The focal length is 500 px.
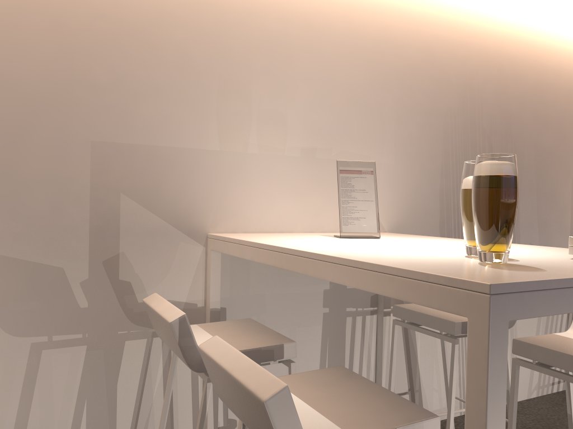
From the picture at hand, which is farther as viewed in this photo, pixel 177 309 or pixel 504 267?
pixel 177 309

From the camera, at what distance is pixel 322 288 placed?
2464mm

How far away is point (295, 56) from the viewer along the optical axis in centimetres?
236

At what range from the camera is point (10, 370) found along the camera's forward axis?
1.84 metres

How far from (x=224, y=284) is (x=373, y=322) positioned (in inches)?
34.4

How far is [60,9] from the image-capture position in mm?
1888

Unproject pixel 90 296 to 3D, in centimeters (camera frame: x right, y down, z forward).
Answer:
(-78, 32, 196)

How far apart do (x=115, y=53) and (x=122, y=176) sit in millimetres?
491

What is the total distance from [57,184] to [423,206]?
6.08 feet

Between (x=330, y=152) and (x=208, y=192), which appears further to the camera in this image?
(x=330, y=152)

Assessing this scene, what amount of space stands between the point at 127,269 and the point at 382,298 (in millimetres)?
1303

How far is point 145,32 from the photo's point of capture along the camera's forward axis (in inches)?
80.1

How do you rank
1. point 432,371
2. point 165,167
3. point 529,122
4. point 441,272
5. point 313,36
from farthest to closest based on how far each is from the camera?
point 529,122 → point 432,371 → point 313,36 → point 165,167 → point 441,272

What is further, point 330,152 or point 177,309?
point 330,152

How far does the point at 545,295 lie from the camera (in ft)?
3.04

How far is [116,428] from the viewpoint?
202 cm

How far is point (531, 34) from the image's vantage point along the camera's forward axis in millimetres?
3153

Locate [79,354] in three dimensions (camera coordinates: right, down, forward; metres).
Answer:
(-0.81, 0.55, 1.95)

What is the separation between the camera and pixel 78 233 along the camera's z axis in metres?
1.94

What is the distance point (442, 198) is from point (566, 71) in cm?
140

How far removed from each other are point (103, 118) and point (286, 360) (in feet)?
3.86

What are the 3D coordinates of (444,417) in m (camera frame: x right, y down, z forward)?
(0.92, 1.18, 2.88)

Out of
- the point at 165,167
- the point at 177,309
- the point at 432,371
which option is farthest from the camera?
the point at 432,371
